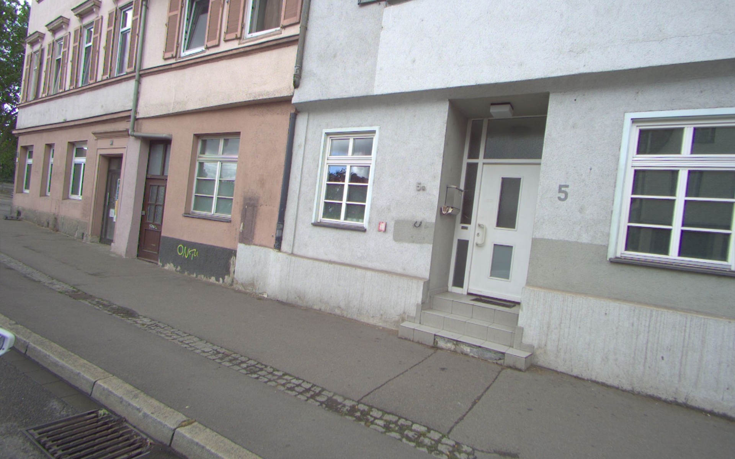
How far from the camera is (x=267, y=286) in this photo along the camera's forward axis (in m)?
7.20

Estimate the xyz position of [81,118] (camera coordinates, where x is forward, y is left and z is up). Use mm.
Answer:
(11995, 9141, 3722)

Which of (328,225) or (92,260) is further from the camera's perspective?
(92,260)

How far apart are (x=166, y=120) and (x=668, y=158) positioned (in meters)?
9.87

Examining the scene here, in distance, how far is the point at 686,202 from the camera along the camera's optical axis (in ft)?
13.6

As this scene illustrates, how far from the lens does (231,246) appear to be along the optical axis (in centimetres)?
782

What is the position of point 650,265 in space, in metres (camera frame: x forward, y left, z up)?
(4.20, -3.12, -0.27)

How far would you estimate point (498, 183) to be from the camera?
6094mm

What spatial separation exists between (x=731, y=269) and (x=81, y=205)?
14864 millimetres

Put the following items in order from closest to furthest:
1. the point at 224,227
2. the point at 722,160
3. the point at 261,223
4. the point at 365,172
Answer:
the point at 722,160
the point at 365,172
the point at 261,223
the point at 224,227

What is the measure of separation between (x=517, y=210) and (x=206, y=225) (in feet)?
21.3

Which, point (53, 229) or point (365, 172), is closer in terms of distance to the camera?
point (365, 172)

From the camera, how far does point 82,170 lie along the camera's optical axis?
40.1 feet

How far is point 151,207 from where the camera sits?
392 inches

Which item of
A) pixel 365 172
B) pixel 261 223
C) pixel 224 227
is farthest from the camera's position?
pixel 224 227

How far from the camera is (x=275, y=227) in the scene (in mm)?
7249

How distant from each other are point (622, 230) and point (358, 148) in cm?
420

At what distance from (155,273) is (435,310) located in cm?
638

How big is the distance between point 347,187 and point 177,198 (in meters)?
4.67

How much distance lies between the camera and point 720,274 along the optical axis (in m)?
3.89

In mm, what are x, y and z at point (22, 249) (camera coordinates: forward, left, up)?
(8827, 8095, -231)

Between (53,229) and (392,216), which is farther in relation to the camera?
(53,229)

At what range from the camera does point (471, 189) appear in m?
7.36
